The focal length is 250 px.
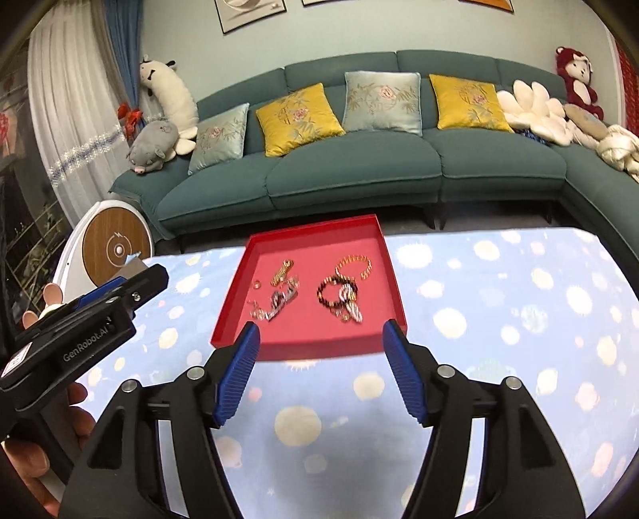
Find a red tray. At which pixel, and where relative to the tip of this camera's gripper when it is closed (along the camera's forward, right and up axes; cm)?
[393,280], offset (17.5, 9.4, 1.0)

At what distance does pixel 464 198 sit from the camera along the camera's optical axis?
871 millimetres

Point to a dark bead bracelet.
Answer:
(326, 292)

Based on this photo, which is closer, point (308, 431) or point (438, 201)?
point (308, 431)

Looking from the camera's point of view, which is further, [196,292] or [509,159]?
[509,159]

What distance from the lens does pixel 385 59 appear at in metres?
1.075

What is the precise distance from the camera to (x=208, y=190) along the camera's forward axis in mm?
1043

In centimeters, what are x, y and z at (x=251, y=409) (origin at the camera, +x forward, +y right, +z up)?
(24.8, -8.2, -18.1)

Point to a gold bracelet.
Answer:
[354,266]

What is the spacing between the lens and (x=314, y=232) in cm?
44.7

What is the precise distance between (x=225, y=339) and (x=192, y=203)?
3.189 feet

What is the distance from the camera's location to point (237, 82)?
133.3cm

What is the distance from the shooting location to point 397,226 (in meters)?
1.119

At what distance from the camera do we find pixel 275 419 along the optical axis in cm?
23.4

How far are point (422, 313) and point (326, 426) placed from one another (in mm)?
189

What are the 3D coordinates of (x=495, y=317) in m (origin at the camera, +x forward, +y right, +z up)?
(0.262, 0.236, -0.079)

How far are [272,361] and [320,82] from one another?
1500 millimetres

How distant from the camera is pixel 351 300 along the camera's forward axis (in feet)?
1.108

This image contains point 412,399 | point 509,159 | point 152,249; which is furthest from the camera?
point 152,249

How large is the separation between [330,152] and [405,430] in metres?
0.997
